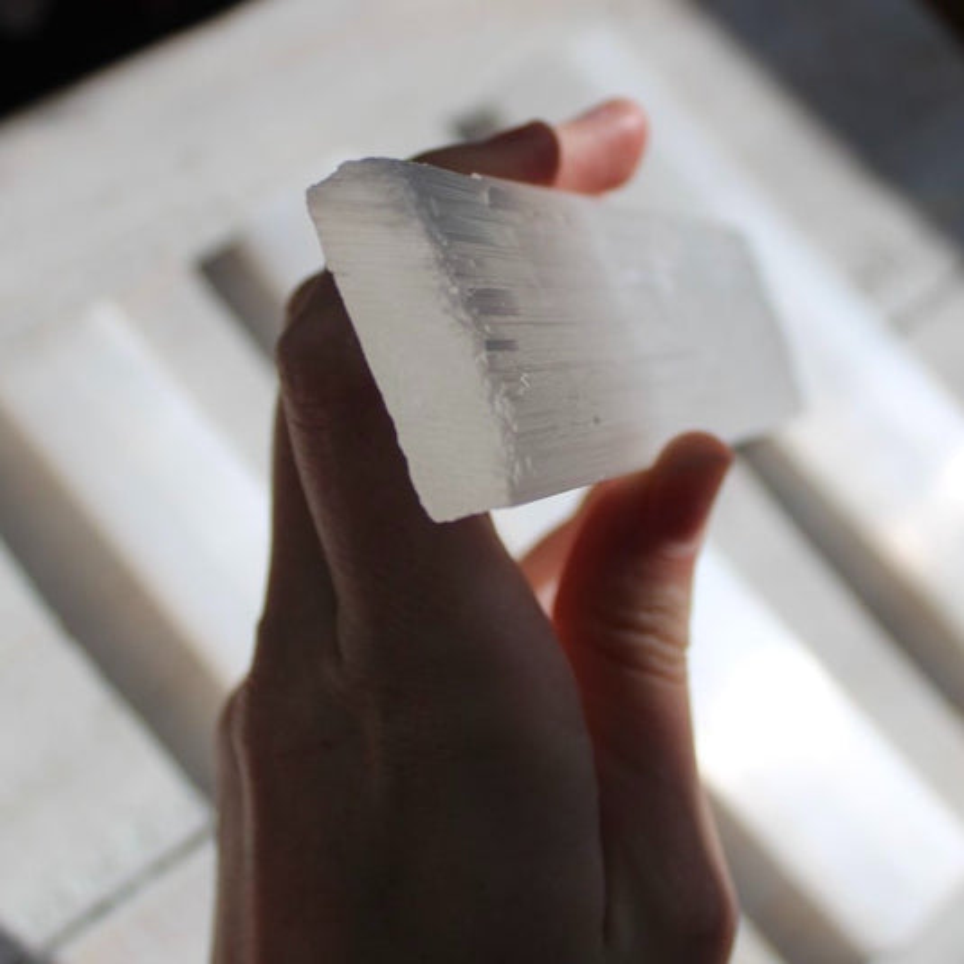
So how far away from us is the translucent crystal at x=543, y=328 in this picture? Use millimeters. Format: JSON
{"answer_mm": 232}
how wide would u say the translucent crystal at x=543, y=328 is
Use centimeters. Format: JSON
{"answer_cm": 4.1}
